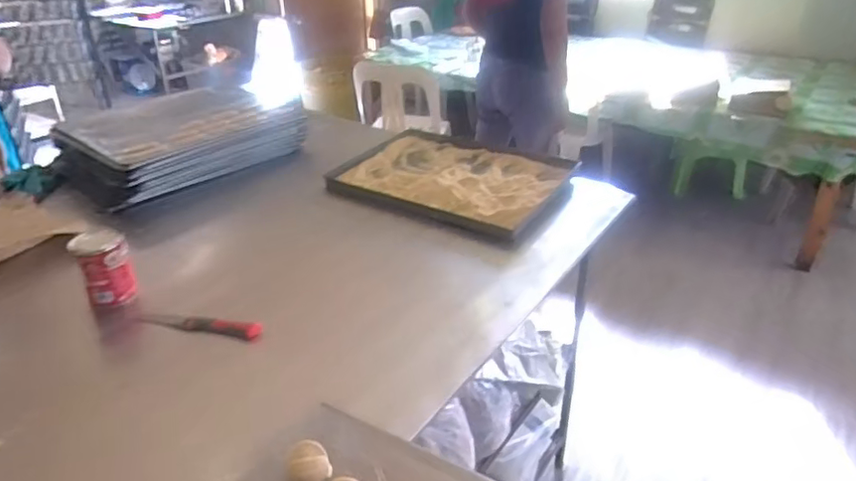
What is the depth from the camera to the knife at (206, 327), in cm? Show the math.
Edge pixels: (135, 318), (262, 332)
Actual size across the view ≈ 18.6 cm
Apparent size = √((262 - 135)² + (332 - 318)²) = 128 px
Focal length ≈ 590 px
Distance = focal length × actual size / apparent size = 590 × 18.6 / 128 = 85.7 cm
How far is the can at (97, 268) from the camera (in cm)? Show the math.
Edge pixels: (90, 231), (122, 305)
Actual size across the view ≈ 12.4 cm
Apparent size = √((122 - 90)² + (305 - 231)²) = 81 px
Distance = focal length × actual size / apparent size = 590 × 12.4 / 81 = 90.3 cm
